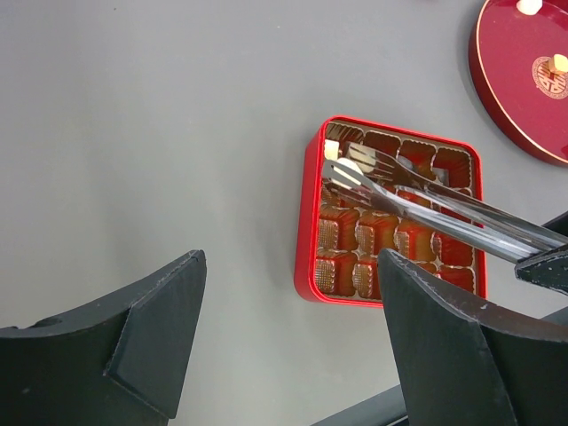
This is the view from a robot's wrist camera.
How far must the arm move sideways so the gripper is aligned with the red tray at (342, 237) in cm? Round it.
About 6 centimetres right, I think.
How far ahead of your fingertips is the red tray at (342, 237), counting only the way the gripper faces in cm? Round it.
Roughly 14 centimetres ahead of the tips.
